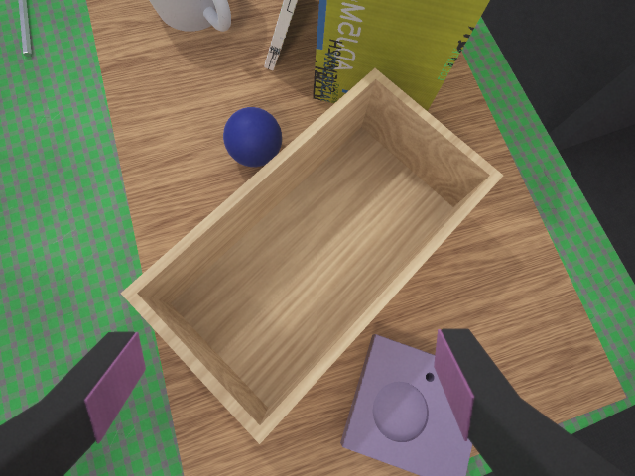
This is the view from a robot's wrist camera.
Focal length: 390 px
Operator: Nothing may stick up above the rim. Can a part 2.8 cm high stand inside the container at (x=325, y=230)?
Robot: Yes.
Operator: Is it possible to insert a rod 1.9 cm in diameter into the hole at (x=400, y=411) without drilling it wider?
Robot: Yes.
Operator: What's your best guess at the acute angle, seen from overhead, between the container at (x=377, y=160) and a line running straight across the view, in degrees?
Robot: 46
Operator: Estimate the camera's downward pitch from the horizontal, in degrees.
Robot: 74
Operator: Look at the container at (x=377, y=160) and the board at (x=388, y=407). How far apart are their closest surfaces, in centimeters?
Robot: 1.3
